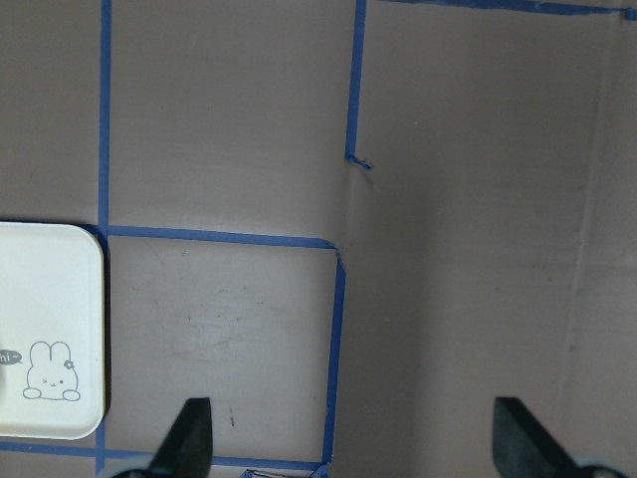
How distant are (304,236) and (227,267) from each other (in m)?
0.084

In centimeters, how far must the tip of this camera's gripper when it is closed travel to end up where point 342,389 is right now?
33.5

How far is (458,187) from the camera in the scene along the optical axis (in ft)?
1.500

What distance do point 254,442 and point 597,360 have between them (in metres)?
0.370

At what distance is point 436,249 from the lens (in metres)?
0.464

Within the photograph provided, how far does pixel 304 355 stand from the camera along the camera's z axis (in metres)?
0.475

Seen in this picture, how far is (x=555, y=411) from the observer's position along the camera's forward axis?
1.592 ft

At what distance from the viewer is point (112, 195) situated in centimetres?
45.6

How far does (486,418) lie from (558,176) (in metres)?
0.261

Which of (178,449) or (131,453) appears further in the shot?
(131,453)

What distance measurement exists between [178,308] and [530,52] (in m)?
0.430

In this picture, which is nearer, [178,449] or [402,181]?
[178,449]

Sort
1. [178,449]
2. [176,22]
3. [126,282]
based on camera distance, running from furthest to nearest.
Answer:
[126,282] > [176,22] > [178,449]

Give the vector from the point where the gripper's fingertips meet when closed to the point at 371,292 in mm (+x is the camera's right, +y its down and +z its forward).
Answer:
(38, -4, 308)

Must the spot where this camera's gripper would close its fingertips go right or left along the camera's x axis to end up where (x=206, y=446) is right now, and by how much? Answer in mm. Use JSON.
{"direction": "left", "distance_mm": 47}

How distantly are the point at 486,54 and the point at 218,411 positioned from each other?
44.9cm

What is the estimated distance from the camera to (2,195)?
1.492 ft

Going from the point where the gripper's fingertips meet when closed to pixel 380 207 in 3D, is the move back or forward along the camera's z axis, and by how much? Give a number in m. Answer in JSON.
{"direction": "forward", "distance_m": 0.298}

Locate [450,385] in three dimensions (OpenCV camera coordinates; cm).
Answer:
(13.3, 15.4, 48.1)

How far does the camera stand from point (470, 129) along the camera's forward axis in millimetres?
451

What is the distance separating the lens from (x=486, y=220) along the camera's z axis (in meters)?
0.461

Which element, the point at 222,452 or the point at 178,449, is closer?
the point at 178,449

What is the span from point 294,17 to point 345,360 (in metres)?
0.343

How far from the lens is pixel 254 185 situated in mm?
456

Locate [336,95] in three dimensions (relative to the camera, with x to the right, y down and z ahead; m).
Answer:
(0.014, -0.139, 0.446)

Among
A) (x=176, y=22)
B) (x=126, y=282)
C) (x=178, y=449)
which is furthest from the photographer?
(x=126, y=282)

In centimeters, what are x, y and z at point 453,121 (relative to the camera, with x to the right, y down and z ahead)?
(12.8, -11.4, 45.0)
